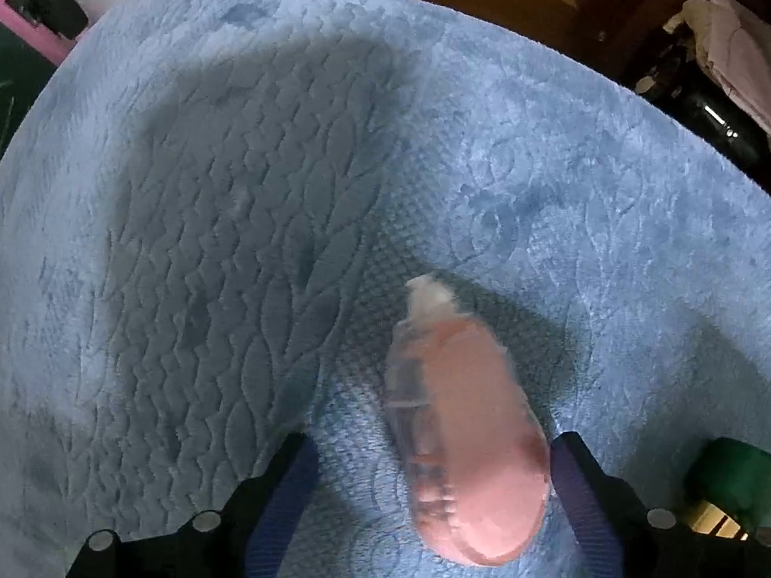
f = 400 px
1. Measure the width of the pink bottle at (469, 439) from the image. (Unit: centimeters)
Approx. 3.7 cm.
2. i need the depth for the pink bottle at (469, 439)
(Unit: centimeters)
Approx. 9.8 cm.
